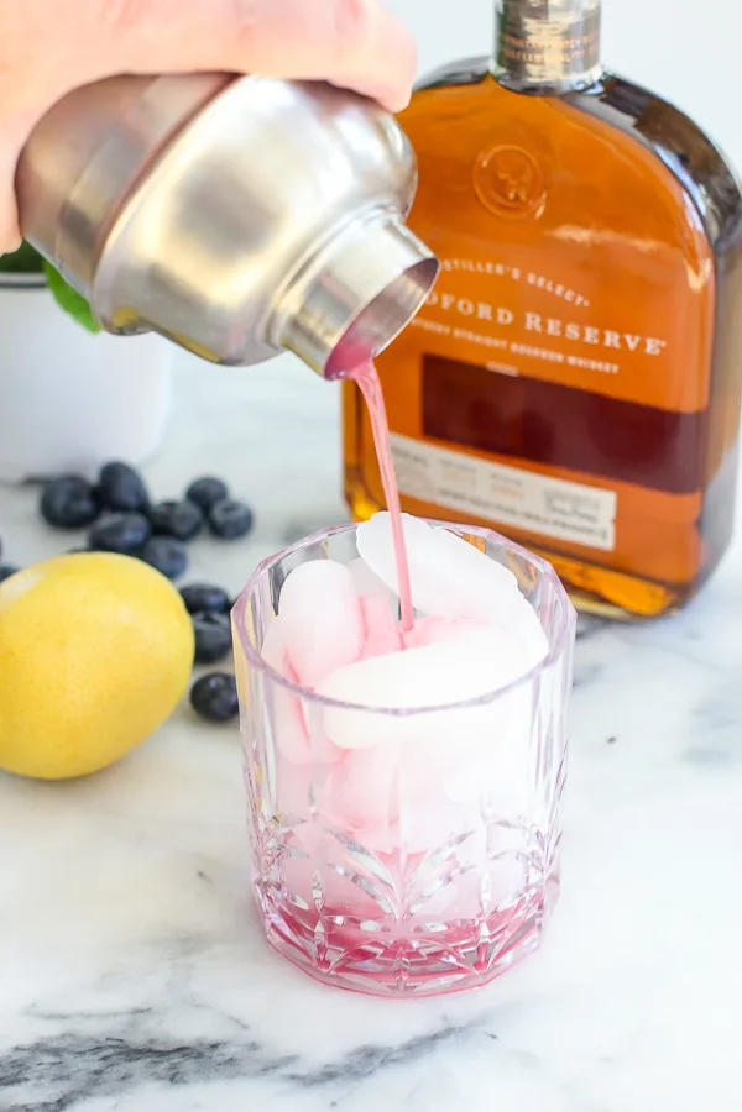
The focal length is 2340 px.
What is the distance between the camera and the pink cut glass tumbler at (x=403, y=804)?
62.0 centimetres.

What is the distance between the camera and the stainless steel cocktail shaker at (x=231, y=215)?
58.6 centimetres.

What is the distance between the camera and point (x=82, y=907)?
68.0 centimetres.

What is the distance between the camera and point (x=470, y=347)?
79.9 centimetres.

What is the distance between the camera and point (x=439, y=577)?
67.2 centimetres.

